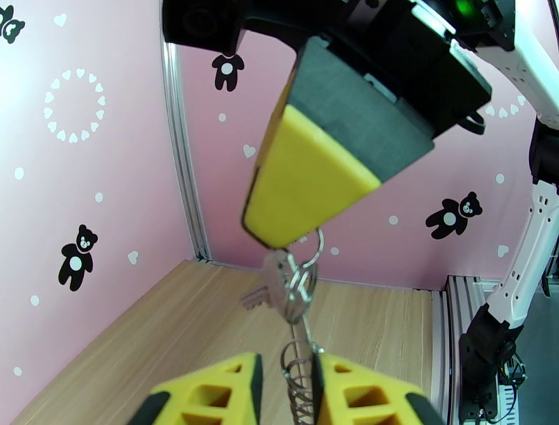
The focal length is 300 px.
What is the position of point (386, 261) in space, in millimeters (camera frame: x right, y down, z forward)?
(252, 108, 698)

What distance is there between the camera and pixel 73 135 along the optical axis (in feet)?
1.603

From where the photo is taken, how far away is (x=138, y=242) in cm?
69.5

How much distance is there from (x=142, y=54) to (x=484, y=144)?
0.880 meters

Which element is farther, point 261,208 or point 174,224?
point 174,224

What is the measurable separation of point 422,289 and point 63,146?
0.923 metres

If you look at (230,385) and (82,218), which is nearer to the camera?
(230,385)

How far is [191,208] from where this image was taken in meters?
0.859

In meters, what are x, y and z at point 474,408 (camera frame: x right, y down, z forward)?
(0.294, 0.295, 0.298)

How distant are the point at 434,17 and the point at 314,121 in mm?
69

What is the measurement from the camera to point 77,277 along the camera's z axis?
0.512 meters

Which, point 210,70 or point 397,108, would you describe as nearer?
point 397,108

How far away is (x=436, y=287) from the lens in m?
0.668

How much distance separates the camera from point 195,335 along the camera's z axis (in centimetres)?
55.2

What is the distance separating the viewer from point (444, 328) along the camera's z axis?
1.627ft

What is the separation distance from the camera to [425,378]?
388 millimetres

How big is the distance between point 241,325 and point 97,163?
0.491 meters

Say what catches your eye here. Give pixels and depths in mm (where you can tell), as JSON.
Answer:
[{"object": "keyring", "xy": [319, 245]}, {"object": "thin coiled metal chain", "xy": [298, 381]}, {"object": "small silver metal keys", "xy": [277, 283], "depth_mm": 95}]
